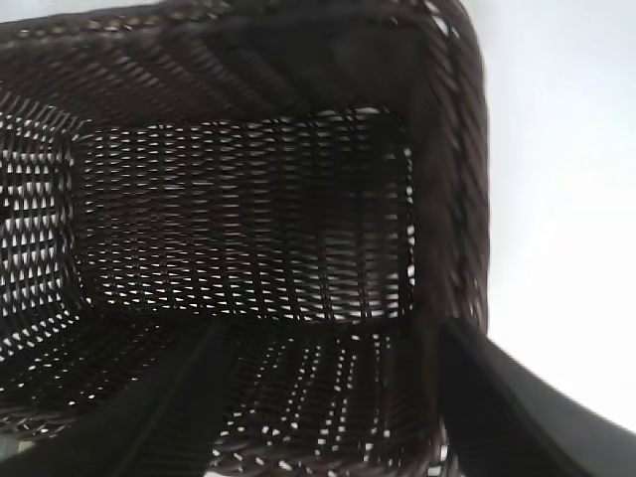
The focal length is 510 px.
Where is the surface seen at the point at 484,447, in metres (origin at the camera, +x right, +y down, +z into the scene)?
(0.029, 0.040, 0.092)

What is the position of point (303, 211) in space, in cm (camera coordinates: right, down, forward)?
(-1.1, -1.0, 32.0)

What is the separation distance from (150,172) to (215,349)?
263 mm

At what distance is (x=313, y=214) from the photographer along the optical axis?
31.8cm

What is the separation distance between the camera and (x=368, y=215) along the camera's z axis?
0.308m

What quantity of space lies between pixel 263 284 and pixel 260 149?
0.287 ft

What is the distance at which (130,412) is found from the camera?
0.264ft

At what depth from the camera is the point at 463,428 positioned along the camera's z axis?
10.3 centimetres

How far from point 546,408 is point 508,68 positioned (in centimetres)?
28.4

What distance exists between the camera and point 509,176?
0.318 m

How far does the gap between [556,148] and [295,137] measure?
15.9 cm

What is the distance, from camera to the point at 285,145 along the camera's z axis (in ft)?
1.055

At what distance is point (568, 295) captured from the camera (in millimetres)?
308

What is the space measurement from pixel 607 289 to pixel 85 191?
0.346 meters

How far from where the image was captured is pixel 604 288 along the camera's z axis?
0.995 feet

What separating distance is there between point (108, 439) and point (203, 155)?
0.280 meters

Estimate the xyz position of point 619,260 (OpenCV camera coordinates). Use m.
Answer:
(0.175, 0.020, 0.302)

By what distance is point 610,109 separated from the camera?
0.999 ft
